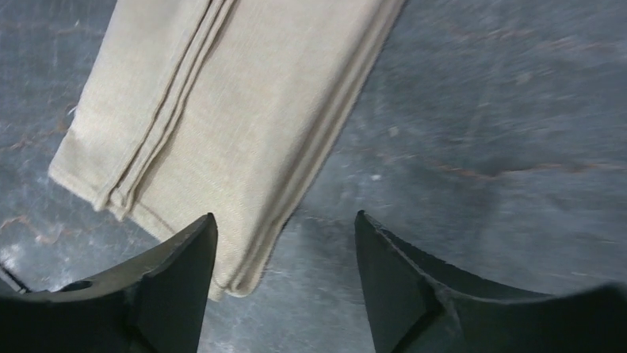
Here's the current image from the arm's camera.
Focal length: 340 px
1. left or right of the gripper, the cloth @ (231,70)? Reply in plain English.
To grasp the cloth @ (231,70), the jaws have to slide left.
2. What's the depth to the cloth @ (231,70)? Reply in plain English.
The distance between the lens and the cloth @ (231,70) is 19.9 cm.
